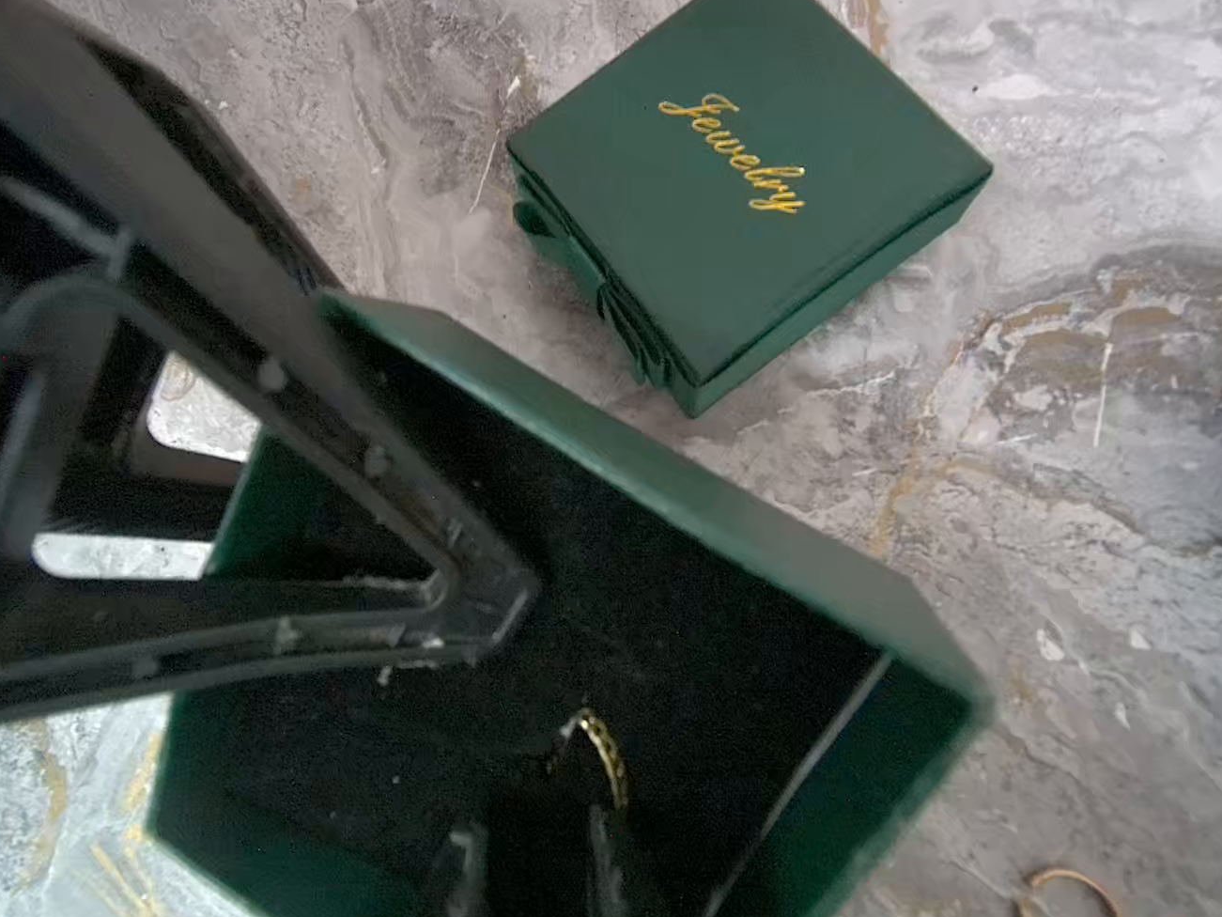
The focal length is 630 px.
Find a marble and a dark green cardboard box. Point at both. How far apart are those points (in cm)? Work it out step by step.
Marble: at (1216, 103), depth ≈ 17.7 cm
Dark green cardboard box: at (741, 174), depth ≈ 15.6 cm
Difference across the image ≈ 14.3 cm
Depth difference = 17.7 − 15.6 = 2.1 cm
Straight-line distance = √(difference across the image² + depth difference²) = √(14.3² + 2.1²) = 14.5 cm
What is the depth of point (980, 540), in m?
0.16
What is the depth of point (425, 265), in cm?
20.7
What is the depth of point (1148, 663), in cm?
15.0
